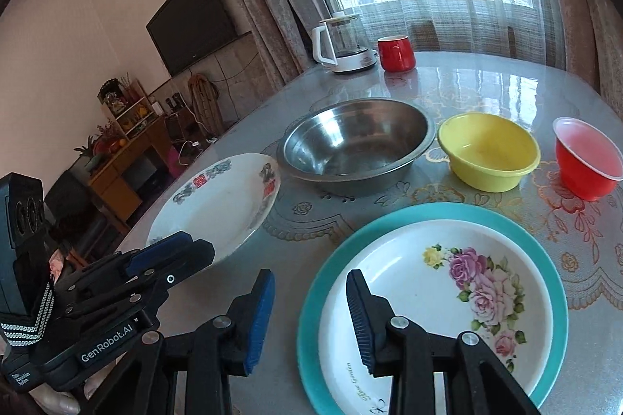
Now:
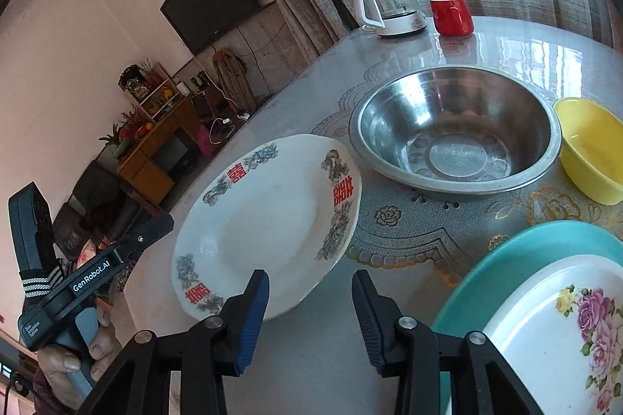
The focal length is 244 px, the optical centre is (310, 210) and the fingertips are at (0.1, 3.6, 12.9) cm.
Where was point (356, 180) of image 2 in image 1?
[277, 181]
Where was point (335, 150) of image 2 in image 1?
[269, 163]
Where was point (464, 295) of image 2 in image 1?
[343, 252]
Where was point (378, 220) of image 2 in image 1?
[295, 211]
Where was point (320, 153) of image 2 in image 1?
[259, 165]
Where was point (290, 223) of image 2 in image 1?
[234, 215]
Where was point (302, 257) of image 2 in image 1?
[239, 235]
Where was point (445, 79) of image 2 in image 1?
[354, 111]
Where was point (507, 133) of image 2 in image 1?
[403, 146]
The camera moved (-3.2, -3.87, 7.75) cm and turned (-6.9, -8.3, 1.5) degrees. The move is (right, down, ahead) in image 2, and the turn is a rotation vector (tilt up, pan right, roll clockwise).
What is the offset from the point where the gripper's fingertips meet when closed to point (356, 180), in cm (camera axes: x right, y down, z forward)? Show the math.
In image 1: (277, 181)
Lens distortion: small
With the camera's turn undone = (277, 181) rotated by (6.9, 8.3, -1.5) degrees = (311, 151)
Parallax in x = 311 - 356 = -45 px
Pixels from centre = 311 - 310 = 1 px
Depth = (focal length * move right - pixels from centre * move ahead) / parallax = (244 * (-3.2) - 1 * 7.75) / (-45) = (-780.8 - 7.75) / (-45) = -788.55 / (-45) = 17.5 cm
Right of the camera = (x - centre x) * depth / focal length = (356 - 310) * 17.5 / 244 = 3.3 cm
Down from the camera = (y - centre y) * depth / focal length = (180 - 210) * 17.5 / 244 = -2.2 cm
Offset = (right, down, depth) - fingertips = (3.3, -2.2, 17.5) - (0.1, 3.6, 12.9) = (3.2, -5.8, 4.6) cm
Between the fingers? no
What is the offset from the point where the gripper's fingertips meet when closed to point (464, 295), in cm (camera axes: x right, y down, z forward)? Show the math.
In image 1: (343, 252)
Lens distortion: too large to triangulate
Depth: about 11.2 cm
Right of the camera: about 8.8 cm
Down from the camera: about 4.8 cm
Offset = (right, down, depth) - fingertips = (8.8, 4.8, 11.2) - (0.1, 3.6, 12.9) = (8.7, 1.2, -1.7) cm
Between the fingers? no
